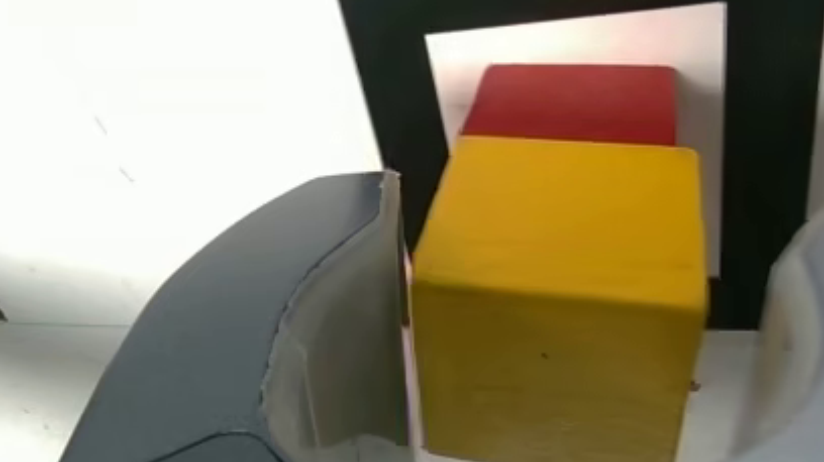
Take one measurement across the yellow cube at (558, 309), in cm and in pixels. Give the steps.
Physical size ≈ 4.0 cm
Opposite edges: (412, 301), (704, 317)
Size in the image = √((704 - 412)² + (317 - 301)²) = 292 px
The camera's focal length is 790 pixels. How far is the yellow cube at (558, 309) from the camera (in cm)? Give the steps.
Distance = focal length × physical size / size in the image = 790 × 4.0 / 292 = 10.8 cm
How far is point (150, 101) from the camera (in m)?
0.21
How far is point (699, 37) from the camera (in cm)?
15.9
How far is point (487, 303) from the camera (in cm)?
11.1
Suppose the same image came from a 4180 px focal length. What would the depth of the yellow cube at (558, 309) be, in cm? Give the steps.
Distance = focal length × physical size / size in the image = 4180 × 4.0 / 292 = 57.3 cm
